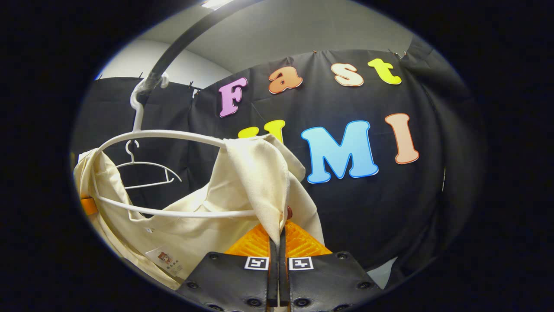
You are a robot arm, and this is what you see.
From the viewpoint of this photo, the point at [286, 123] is 0.738 m away.
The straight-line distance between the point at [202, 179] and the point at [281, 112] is 0.775 m.
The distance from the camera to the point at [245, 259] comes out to 0.062 m.
